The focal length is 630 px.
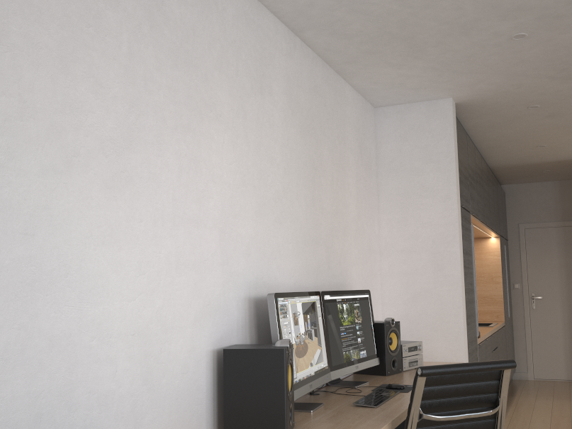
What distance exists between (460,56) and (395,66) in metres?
0.40

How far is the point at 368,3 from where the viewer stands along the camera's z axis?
10.2 ft

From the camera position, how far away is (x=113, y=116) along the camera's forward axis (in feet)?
6.60

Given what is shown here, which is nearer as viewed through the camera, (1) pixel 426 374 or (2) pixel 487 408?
(1) pixel 426 374

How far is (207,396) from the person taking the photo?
241 centimetres

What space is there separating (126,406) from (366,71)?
2808mm

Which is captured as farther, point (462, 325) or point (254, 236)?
point (462, 325)

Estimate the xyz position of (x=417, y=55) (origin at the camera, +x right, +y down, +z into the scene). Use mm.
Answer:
(807, -972, 3832)

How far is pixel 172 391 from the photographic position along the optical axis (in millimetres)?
2209

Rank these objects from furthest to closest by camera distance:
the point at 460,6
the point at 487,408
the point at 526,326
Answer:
the point at 526,326 > the point at 460,6 > the point at 487,408

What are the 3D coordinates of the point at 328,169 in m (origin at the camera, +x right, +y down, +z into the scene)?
(0.26, -0.28, 3.85)

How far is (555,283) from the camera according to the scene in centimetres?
846

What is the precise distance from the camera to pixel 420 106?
4.79 m

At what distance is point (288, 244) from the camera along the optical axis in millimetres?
3221

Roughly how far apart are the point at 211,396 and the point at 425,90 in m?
2.92

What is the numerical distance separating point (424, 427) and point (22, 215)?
1725mm

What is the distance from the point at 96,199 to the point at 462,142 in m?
3.80

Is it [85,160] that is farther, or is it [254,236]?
[254,236]

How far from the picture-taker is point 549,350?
8406 mm

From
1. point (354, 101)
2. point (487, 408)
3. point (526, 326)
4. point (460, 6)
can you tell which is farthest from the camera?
point (526, 326)

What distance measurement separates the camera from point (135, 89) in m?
2.13

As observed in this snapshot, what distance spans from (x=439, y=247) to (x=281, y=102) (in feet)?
6.48

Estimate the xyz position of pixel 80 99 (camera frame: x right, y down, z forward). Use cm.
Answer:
(-61, -34, 188)
